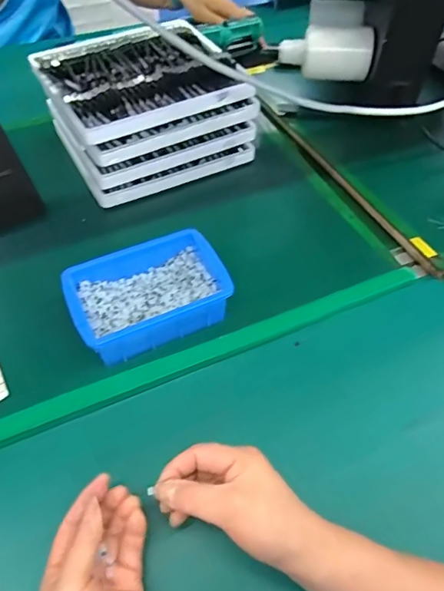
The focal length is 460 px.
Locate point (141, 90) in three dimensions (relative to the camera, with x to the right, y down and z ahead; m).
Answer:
(-0.094, -0.241, 0.537)

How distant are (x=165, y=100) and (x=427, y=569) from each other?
51.8cm

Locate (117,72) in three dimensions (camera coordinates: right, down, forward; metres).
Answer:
(-0.126, -0.270, 0.552)

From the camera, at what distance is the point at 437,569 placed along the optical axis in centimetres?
30.7

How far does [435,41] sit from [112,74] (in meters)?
0.424

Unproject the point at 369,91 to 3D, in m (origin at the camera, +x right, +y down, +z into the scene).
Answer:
(0.219, -0.302, 0.676)

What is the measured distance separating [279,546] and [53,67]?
1.849 feet

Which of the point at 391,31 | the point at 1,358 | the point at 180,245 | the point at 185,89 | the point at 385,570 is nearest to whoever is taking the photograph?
the point at 385,570

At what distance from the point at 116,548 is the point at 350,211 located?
44.9 cm

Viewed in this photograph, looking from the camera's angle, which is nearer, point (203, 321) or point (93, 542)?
point (93, 542)

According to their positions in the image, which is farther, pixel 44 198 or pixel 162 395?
pixel 44 198

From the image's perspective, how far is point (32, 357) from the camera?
449 millimetres

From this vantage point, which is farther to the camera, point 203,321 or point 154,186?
point 154,186

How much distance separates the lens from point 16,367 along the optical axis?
0.439 m

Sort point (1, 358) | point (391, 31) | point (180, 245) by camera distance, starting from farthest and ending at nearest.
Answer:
point (391, 31) > point (180, 245) > point (1, 358)

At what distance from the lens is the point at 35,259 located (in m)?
0.517

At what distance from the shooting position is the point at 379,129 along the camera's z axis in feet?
2.152

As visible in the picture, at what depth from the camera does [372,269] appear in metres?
0.541

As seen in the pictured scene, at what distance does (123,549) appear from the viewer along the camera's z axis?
0.336 meters

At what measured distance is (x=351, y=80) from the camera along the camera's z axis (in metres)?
0.675

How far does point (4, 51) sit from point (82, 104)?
57.9 cm

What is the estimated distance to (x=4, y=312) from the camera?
47.3 cm

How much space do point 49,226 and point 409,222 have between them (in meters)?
0.441
